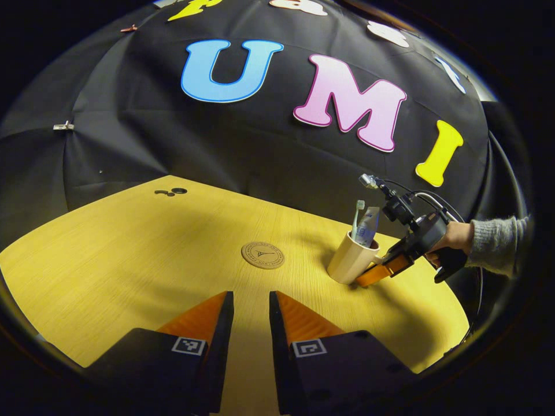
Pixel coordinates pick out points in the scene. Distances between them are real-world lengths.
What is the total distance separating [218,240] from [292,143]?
0.395m

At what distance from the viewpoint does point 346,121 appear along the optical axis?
19.40 inches

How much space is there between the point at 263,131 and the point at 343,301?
549 millimetres

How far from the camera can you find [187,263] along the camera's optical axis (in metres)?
0.268

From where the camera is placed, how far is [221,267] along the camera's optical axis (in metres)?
0.290

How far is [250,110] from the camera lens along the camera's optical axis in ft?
1.631

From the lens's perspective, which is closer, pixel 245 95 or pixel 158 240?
pixel 158 240

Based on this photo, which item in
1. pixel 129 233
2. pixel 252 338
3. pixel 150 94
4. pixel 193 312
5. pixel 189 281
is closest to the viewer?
pixel 193 312

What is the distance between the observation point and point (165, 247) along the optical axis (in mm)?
284

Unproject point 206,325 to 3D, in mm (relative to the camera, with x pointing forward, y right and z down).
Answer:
(87, -42, 83)

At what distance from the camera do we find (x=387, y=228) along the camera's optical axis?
664 mm

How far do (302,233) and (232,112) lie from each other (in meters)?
0.473

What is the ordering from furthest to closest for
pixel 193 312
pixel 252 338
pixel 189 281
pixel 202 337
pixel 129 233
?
pixel 129 233, pixel 189 281, pixel 252 338, pixel 193 312, pixel 202 337

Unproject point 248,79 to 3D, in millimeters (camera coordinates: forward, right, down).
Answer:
(436, -73, -452)

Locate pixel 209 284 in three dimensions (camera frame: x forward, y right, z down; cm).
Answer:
(24.3, -10.0, 13.1)

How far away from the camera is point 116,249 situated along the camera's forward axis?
0.729 feet

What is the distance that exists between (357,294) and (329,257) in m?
0.139

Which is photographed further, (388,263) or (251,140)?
(251,140)

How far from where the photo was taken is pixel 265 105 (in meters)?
0.487

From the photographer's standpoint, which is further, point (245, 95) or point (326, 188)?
point (326, 188)

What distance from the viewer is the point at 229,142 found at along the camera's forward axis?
1.849ft

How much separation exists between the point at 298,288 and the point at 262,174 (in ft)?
1.461

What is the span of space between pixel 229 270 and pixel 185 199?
329mm
